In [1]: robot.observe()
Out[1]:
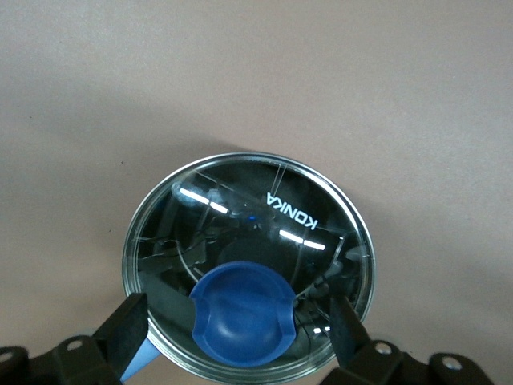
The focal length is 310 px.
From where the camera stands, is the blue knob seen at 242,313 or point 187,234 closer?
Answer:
The blue knob seen at 242,313 is nearer the lens.
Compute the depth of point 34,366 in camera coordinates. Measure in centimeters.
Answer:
It's about 10.0 cm away.
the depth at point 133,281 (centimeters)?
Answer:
Its depth is about 21.3 cm.
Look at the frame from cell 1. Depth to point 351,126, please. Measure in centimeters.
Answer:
27.1 cm from the camera.
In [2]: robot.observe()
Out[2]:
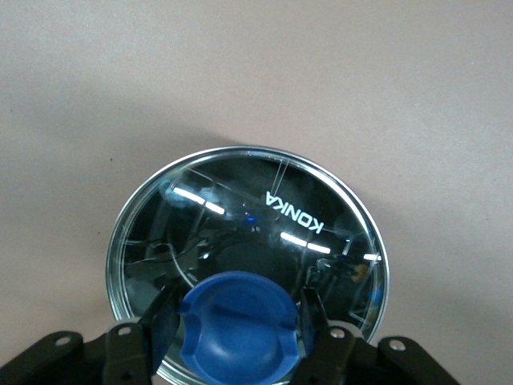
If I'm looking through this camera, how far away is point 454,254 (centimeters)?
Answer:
Approximately 26.9 cm.
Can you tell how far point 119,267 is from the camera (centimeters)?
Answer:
19.0 cm, roughly.
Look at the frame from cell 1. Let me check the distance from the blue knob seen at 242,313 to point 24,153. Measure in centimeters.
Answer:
It comes to 25.9 cm.
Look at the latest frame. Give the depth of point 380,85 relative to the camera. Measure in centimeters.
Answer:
Approximately 24.3 cm.
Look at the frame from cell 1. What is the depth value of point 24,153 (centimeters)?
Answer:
Its depth is about 28.4 cm.
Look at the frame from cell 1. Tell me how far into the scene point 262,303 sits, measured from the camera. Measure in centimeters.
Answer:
Around 16.7 cm.
